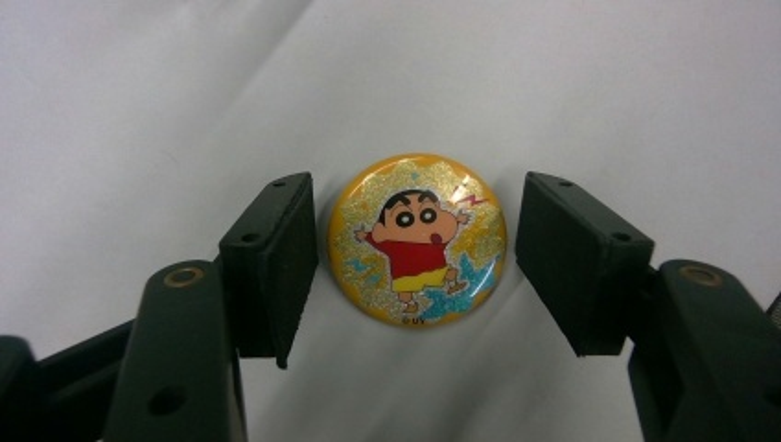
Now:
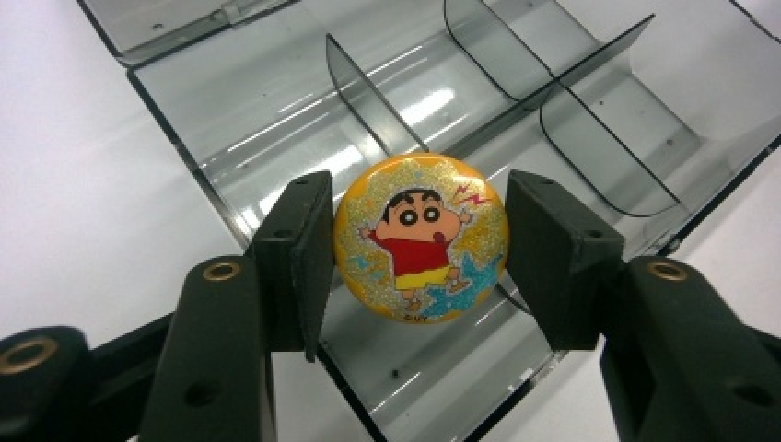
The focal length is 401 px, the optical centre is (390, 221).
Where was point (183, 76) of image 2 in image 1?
out of view
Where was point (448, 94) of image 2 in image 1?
out of view
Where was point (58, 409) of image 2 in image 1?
on the gripper
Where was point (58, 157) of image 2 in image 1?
out of view
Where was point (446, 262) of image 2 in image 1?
moved
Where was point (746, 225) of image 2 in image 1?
out of view
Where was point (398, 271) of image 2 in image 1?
moved
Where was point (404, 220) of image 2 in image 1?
moved
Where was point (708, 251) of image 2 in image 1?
out of view
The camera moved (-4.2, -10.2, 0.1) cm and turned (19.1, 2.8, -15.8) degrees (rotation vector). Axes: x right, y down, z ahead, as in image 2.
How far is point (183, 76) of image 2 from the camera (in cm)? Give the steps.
Match in image 1: out of view, so can't triangulate
Depth ≈ 15.4 cm
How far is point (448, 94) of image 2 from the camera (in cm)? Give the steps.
Match in image 1: out of view, so can't triangulate
Depth ≈ 16.5 cm
